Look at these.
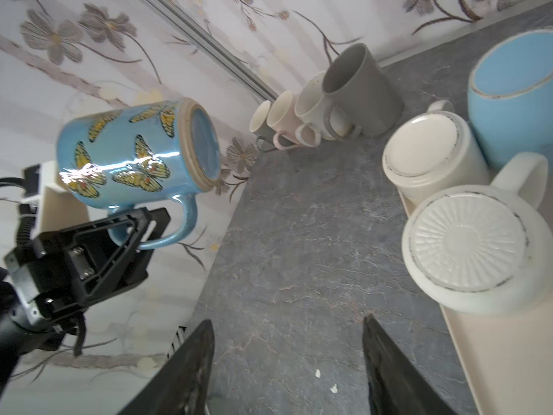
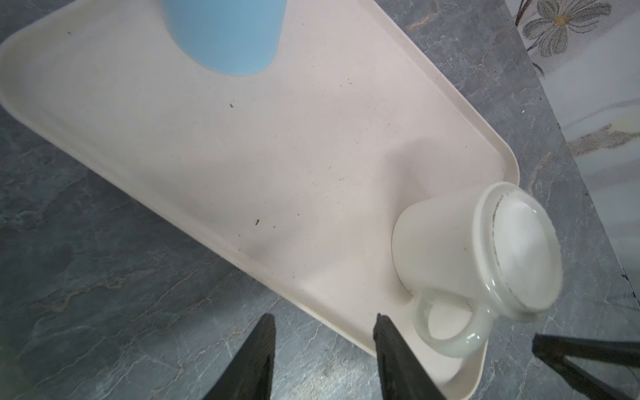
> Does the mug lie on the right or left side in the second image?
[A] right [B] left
[A] right
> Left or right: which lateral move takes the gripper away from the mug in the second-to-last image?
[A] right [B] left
[A] right
